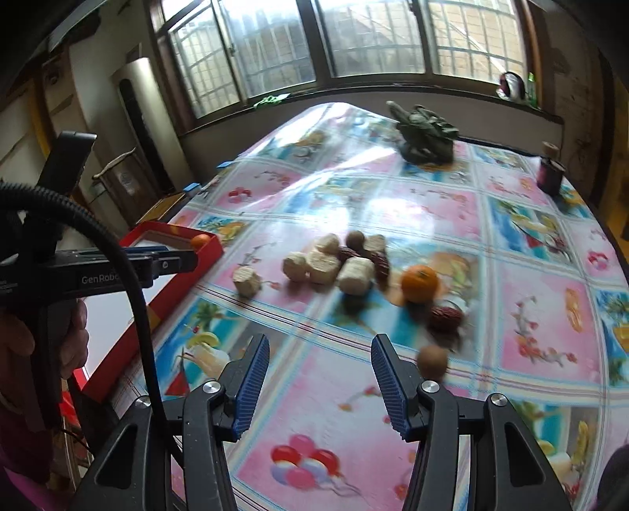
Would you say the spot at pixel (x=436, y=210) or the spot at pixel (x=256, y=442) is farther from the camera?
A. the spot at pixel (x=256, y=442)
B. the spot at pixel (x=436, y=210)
B
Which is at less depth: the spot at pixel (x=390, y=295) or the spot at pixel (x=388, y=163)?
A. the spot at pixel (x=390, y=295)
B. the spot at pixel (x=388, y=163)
A
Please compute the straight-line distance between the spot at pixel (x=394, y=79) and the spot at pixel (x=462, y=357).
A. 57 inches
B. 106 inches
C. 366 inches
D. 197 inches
A
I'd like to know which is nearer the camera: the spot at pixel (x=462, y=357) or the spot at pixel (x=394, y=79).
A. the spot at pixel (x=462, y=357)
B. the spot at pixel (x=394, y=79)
A
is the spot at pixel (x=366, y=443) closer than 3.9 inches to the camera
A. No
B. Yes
A
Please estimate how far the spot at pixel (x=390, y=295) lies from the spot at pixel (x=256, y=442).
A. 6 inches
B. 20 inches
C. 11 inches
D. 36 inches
A
